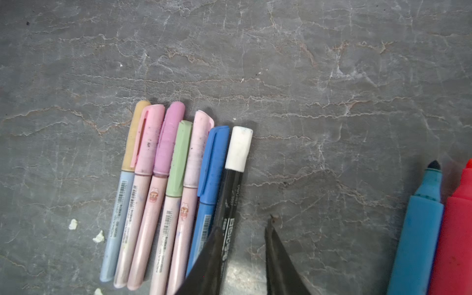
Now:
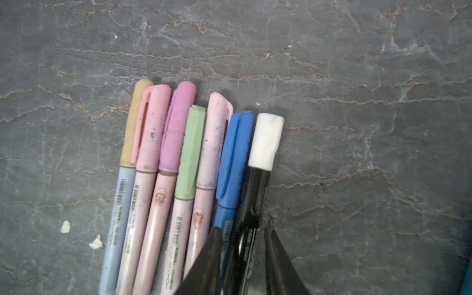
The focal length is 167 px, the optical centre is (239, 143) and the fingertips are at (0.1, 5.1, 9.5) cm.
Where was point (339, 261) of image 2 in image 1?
[299, 245]
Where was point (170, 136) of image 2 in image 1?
[163, 145]
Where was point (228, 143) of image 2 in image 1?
[207, 152]
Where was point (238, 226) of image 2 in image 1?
[217, 219]
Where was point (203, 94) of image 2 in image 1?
[191, 111]
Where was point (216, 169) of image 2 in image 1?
[199, 171]
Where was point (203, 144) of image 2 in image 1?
[189, 151]
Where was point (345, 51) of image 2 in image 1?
[302, 77]
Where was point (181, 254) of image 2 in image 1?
[170, 242]
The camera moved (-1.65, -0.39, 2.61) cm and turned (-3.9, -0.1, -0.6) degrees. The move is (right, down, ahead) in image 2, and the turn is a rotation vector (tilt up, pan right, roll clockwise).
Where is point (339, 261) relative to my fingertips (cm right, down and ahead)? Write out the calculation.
Same point in image 1: (299, 245)
Lens distortion: small
Corrected for the turn = (299, 245) rotated by (3.9, 0.1, 0.6) degrees = (296, 231)
Disparity in x = 296 - 339 = -43 px
Pixels from centre = 296 - 239 = 57 px
Depth = (focal length * move right - pixels from centre * move ahead) / disparity = (167 * (-1.65) - 57 * 2.61) / (-43) = (-275.55 - 148.77) / (-43) = -424.32 / (-43) = 9.9 cm
Right of the camera: about 5.9 cm
Down from the camera: about 6.5 cm
From the fingertips = (right, down, depth) - fingertips = (5.9, 6.5, 9.9) - (0.1, 5.1, 9.5) = (5.8, 1.4, 0.4) cm
Between the fingers? no
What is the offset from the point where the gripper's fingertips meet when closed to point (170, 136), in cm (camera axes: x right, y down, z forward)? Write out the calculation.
Same point in image 1: (163, 145)
Lens distortion: small
Corrected for the turn = (163, 145) rotated by (3.9, 0.1, 0.6) degrees = (163, 133)
Disparity in x = 163 - 170 = -7 px, too small to triangulate
Depth: about 11.1 cm
Right of the camera = (x - centre x) * depth / focal length = (170 - 239) * 11.1 / 167 = -4.6 cm
Down from the camera = (y - centre y) * depth / focal length = (136 - 143) * 11.1 / 167 = -0.5 cm
From the fingertips = (right, down, depth) - fingertips = (-4.6, -0.5, 11.1) - (0.1, 5.1, 9.5) = (-4.7, -5.6, 1.6) cm
Between the fingers? no
